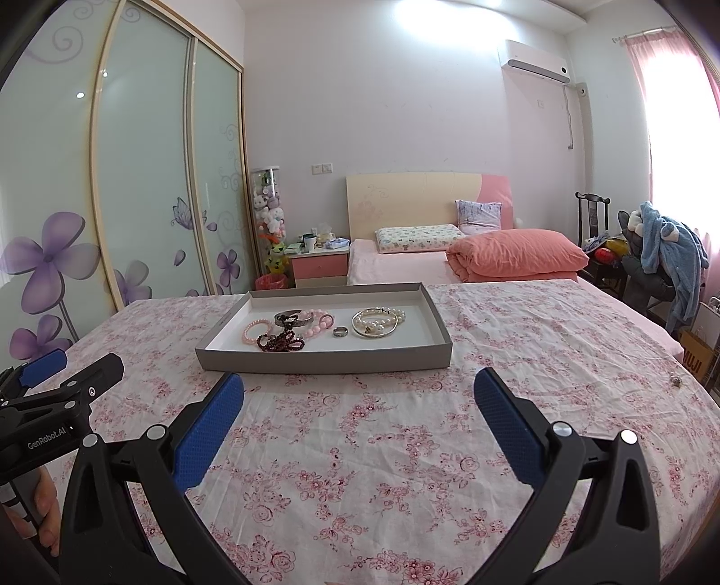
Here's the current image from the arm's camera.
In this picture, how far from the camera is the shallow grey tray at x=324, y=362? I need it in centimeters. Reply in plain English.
The depth is 31.0 cm.
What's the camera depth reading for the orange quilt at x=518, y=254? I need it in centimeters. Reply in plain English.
Maybe 114.8 cm.
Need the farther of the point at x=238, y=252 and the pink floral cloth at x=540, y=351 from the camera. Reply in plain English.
The point at x=238, y=252 is the more distant one.
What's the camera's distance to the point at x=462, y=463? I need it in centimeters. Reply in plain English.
Estimated at 18.8 cm.
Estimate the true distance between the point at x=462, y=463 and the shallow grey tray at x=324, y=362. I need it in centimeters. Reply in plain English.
Looks like 18.6 cm.
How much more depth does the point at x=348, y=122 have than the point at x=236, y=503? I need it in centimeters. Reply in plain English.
By about 189.1 cm.
